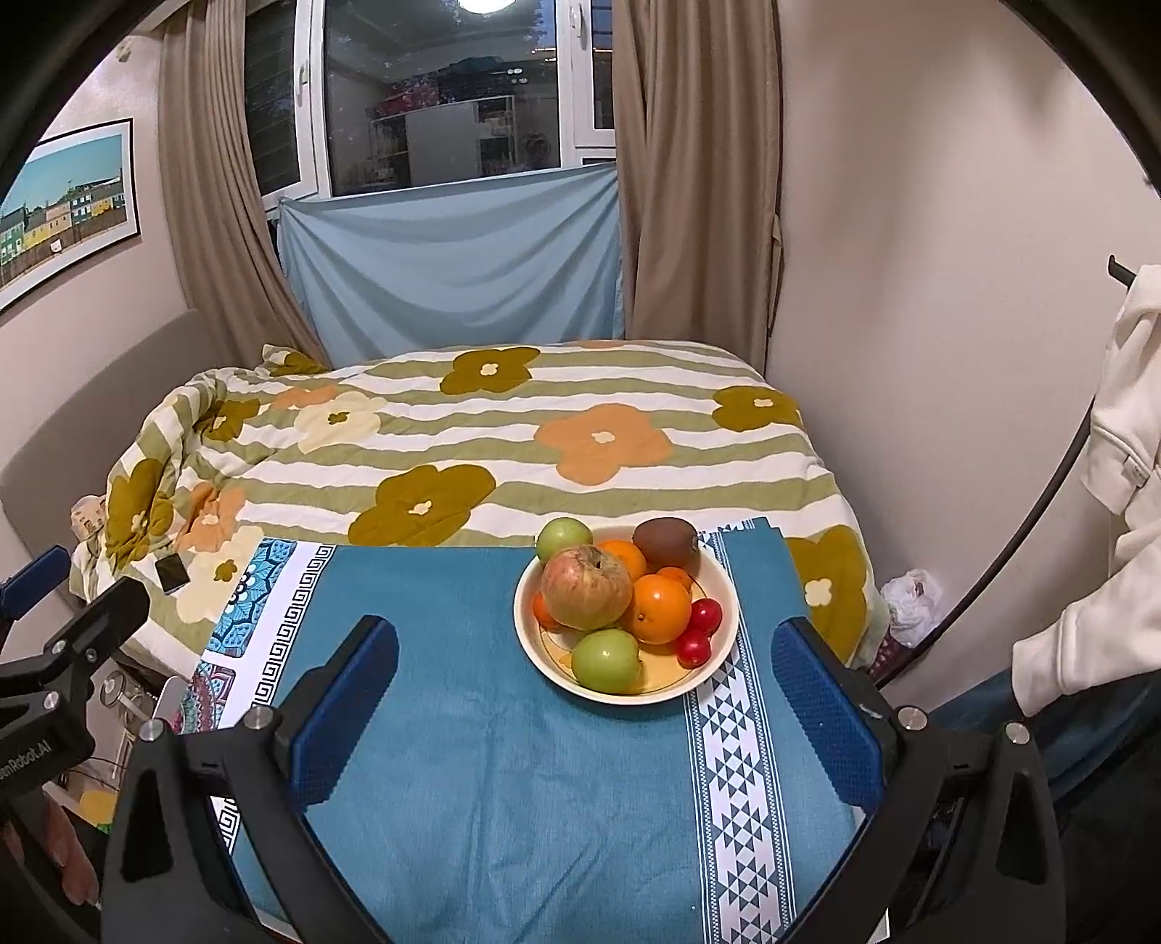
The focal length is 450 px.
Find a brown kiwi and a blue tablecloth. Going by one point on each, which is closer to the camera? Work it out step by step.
Brown kiwi: at (666, 543), depth ≈ 40.9 cm
Blue tablecloth: at (509, 763), depth ≈ 30.5 cm
Depths: 30.5 < 40.9
Answer: blue tablecloth
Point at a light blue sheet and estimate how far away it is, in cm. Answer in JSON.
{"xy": [450, 262], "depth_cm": 139.0}
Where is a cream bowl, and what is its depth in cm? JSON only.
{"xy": [715, 658], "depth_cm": 33.7}
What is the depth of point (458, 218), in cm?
129.0
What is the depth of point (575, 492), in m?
0.85
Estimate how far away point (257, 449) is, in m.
0.97
